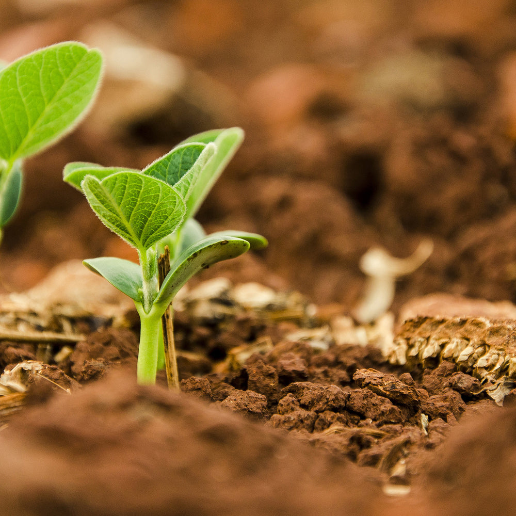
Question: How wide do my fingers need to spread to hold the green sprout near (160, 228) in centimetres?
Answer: 4.7 cm

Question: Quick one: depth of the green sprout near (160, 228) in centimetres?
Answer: 15.7 cm

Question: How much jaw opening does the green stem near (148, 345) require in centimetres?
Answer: 0.4 cm

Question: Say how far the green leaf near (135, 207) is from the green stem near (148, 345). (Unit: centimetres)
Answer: 3.2 cm

